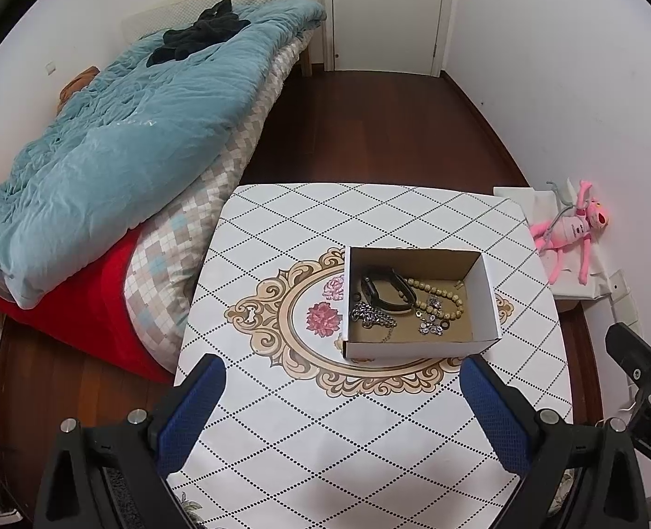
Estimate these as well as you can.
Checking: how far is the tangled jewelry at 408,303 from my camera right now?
34 centimetres
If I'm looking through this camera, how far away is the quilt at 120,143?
36 centimetres
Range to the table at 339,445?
28 centimetres
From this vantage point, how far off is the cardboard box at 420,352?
30 centimetres
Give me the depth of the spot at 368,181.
114 centimetres
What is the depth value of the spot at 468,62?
135 centimetres
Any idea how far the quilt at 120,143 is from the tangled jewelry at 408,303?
52 centimetres
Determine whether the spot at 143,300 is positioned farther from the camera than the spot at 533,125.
No
